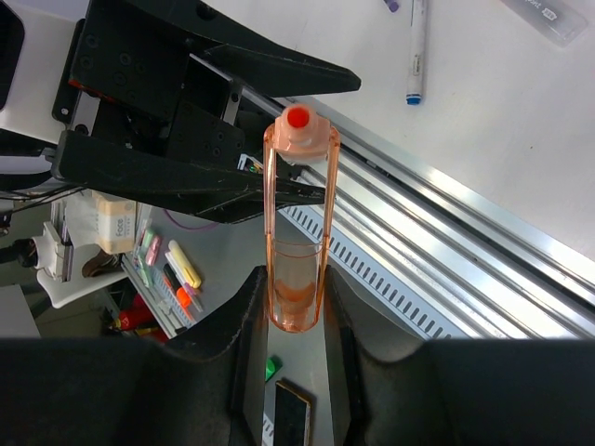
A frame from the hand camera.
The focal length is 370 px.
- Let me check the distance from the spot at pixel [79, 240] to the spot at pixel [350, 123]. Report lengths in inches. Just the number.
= 28.1
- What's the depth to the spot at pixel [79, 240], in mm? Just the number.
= 843
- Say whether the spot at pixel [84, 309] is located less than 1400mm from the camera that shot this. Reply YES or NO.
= NO.
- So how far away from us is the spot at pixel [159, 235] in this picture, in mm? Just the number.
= 802
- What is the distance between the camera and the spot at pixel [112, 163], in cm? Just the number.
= 16.1
